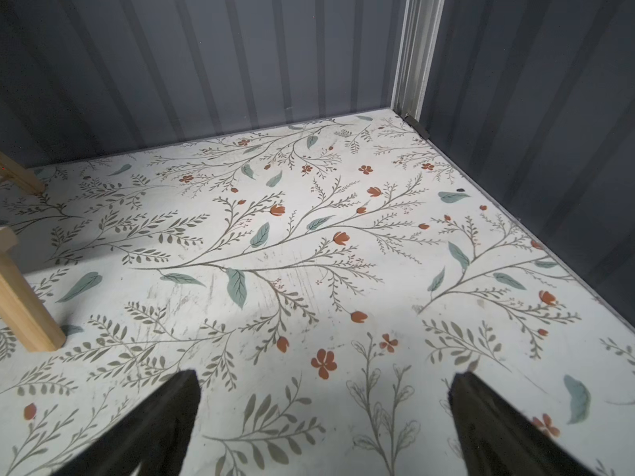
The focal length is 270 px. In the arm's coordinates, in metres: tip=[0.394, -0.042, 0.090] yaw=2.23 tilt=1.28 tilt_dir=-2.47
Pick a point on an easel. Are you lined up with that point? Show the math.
Easel: at (35, 329)
Going straight down, the gripper lands at: (332, 441)
Gap right in the image ≈ -0.194 m
Gap up in the image ≈ 0.049 m
Image right, in the arm's axes = (cos(yaw), sin(yaw)) = (cos(2.23), sin(2.23)) = (-0.612, 0.790)
Image up, in the arm's axes = (-sin(yaw), cos(yaw)) = (-0.790, -0.612)
Move = gap right × image right + gap up × image up = -0.194 × (-0.612, 0.790) + 0.049 × (-0.790, -0.612) = (0.080, -0.183) m
Target = tip + move = (0.394, -0.042) + (0.080, -0.183) = (0.474, -0.225) m
Length of the move = √(0.080² + (-0.183)²) = 0.200 m
Lined up (within 0.02 m)? 0.200 ≥ 0.02, so no
